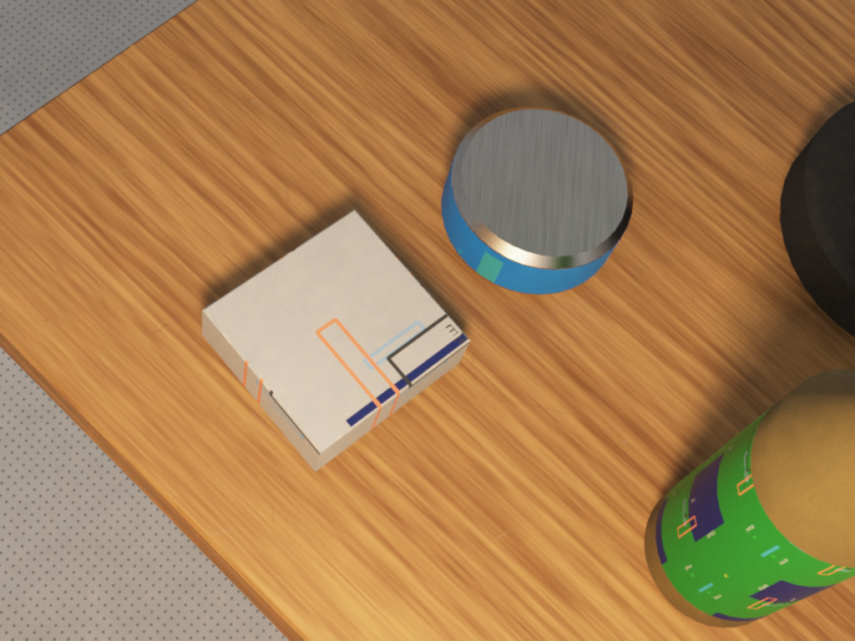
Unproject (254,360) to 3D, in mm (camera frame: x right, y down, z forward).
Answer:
(-71, 16, 499)

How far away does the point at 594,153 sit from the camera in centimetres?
56.1

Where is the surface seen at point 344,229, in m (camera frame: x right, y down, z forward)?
(-0.036, -0.040, 0.531)

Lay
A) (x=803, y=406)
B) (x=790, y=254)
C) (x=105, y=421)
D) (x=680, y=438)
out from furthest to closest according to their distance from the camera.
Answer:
(x=790, y=254), (x=680, y=438), (x=105, y=421), (x=803, y=406)

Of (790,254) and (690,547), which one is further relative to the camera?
(790,254)

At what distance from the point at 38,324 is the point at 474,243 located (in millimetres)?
192

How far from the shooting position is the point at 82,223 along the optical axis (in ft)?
1.777

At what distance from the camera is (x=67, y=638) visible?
3.590 ft

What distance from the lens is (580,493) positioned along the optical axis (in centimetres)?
52.9

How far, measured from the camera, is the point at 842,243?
563 mm

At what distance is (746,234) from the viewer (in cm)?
59.9

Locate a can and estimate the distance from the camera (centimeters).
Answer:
(536, 200), 54.5 centimeters

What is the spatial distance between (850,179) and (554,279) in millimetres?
155

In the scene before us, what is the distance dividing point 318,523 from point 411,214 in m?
0.154

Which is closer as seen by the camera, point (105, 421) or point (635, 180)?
point (105, 421)

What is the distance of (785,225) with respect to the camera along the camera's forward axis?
0.595 metres

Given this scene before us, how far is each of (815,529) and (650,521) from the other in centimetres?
13.2

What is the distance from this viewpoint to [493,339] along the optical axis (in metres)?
0.552
